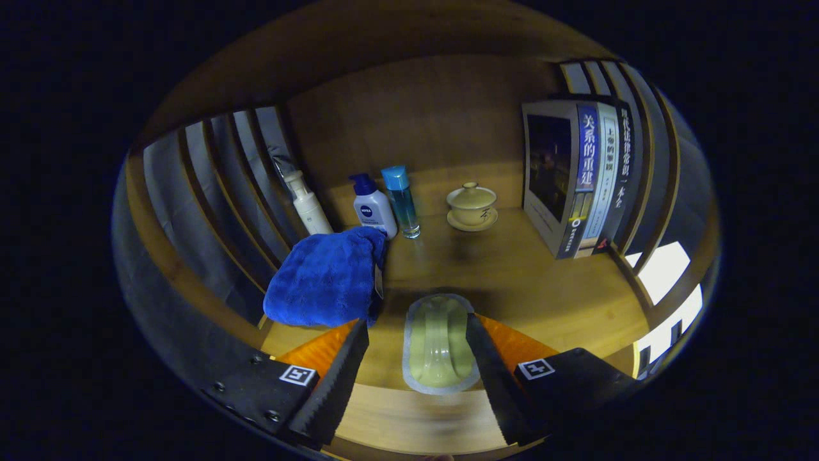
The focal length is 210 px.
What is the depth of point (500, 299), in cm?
21.2
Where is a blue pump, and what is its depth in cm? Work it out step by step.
Pixel: (373, 208)
Edge pixels: (355, 213), (388, 200)
Size in the image = sqrt((388 - 355)^2 + (213 - 200)^2) = 35 px
Actual size: about 6.3 cm
Distance from the camera = focal length * actual size / size in the image = 210 * 6.3 / 35 = 37.8 cm
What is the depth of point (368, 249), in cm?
26.8
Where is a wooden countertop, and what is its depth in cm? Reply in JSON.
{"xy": [544, 282], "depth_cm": 21.2}
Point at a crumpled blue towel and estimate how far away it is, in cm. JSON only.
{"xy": [326, 279], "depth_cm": 22.8}
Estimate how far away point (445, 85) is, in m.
0.260
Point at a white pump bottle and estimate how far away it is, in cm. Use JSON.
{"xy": [307, 205], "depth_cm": 34.9}
